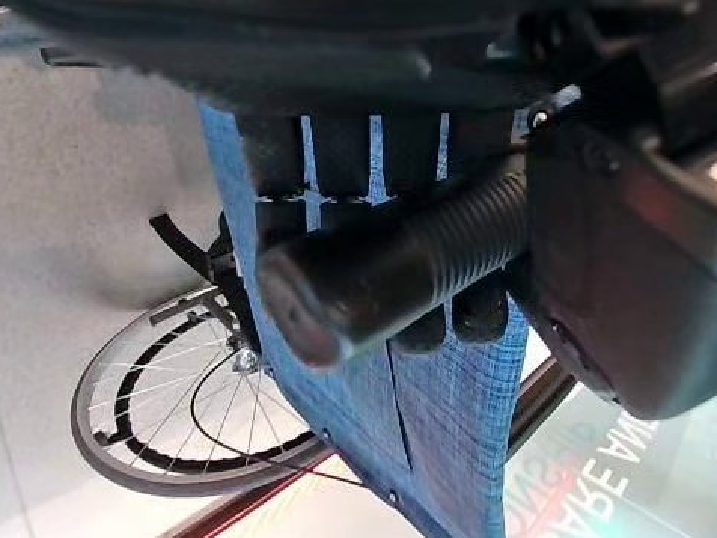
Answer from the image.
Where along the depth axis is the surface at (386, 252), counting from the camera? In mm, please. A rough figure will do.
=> 87 mm
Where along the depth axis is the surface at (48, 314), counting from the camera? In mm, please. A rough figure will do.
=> 774 mm
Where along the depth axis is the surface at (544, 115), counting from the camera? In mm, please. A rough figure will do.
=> 84 mm
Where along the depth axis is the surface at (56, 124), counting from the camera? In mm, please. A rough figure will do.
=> 692 mm
